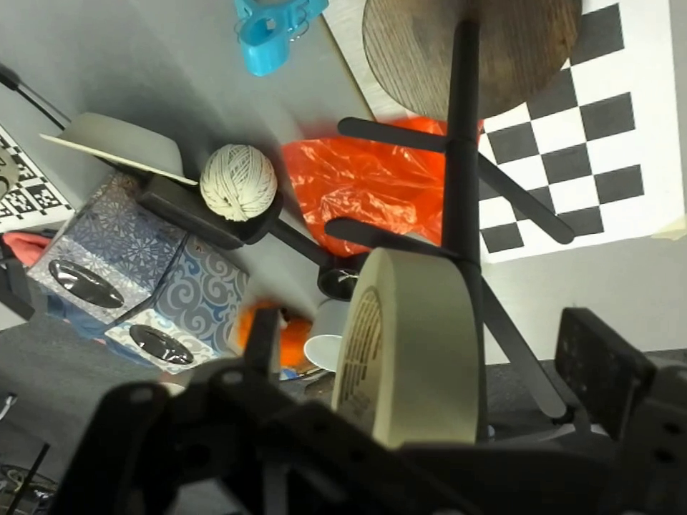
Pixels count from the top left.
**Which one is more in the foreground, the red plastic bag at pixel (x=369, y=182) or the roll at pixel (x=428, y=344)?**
roll

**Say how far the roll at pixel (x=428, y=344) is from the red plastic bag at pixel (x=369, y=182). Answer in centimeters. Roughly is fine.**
42

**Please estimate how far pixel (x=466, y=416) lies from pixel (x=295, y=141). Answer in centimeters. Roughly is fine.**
46

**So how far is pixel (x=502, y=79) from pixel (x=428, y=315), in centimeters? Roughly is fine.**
38

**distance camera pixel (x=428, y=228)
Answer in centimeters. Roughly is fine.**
59

